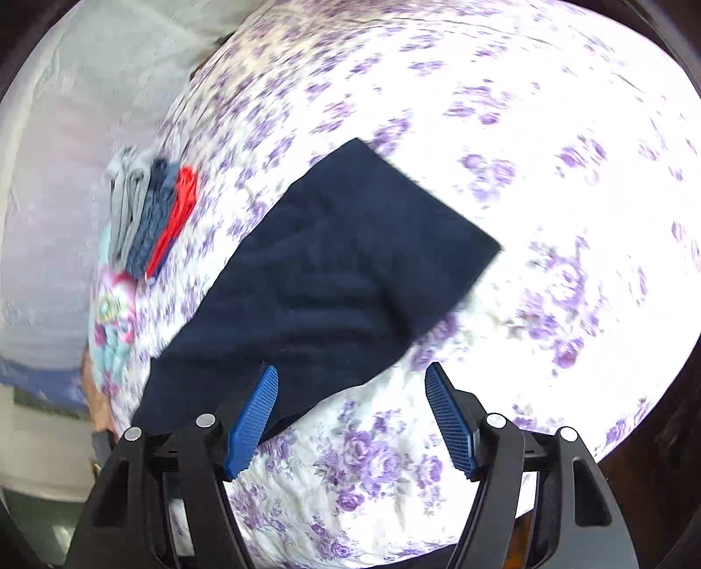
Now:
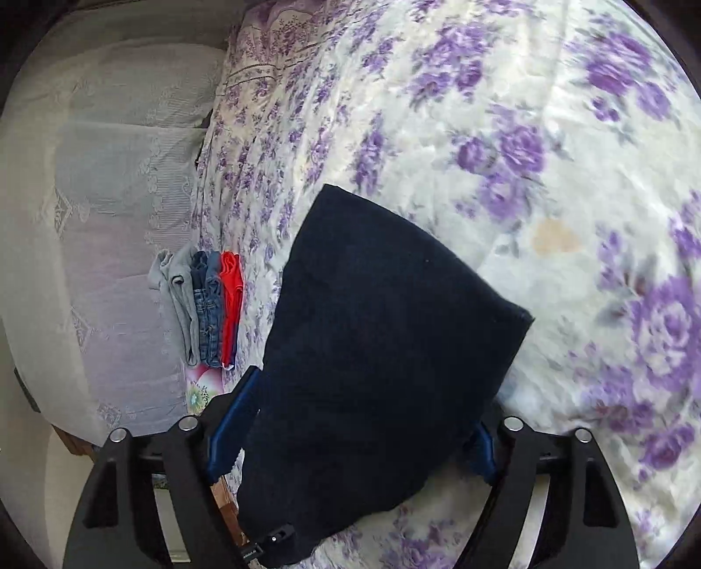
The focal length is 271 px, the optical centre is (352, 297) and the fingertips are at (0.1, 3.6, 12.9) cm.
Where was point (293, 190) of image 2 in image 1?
[297, 130]
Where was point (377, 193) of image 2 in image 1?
[390, 157]
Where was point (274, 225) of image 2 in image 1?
[262, 153]
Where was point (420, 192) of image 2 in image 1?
[426, 168]
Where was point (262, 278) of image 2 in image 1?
[230, 195]
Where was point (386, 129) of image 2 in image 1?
[413, 120]
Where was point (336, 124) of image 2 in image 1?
[366, 98]
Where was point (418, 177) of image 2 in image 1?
[428, 159]
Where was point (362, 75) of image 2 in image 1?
[406, 74]
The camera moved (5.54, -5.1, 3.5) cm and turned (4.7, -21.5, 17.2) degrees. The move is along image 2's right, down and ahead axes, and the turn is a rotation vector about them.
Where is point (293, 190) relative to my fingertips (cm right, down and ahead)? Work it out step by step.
In image 1: (297, 130)
Lens distortion: too large to triangulate
Depth by eye ≈ 28.0 cm
Right of the camera ≈ -6.6 cm
Down from the camera ≈ -12.0 cm
Offset = (right, down, depth) - fingertips = (-6.6, -12.0, 28.0) - (0.1, 3.6, 12.9) = (-6.7, -15.6, 15.1) cm
Between the fingers? no
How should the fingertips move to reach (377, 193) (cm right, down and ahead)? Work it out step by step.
In image 1: (390, 157)
Lens distortion: large, but it mostly cancels out here
With the camera's turn undone = (390, 157) rotated by (-4.7, 21.5, -17.2) degrees = (454, 151)
Shift in x = 454 - 377 = 77 px
Pixels from centre = 454 - 352 = 102 px
Depth = (focal length * move right - pixels from centre * move ahead) / shift = (271 * 5.54 - 102 * 3.5) / 77 = (1501.34 - 357) / 77 = 1144.34 / 77 = 14.9 cm
Right of the camera ≈ 1.4 cm
Down from the camera ≈ -6.1 cm
Offset = (right, down, depth) - fingertips = (1.4, -6.1, 14.9) - (0.1, 3.6, 12.9) = (1.3, -9.7, 2.0) cm
Between the fingers? no
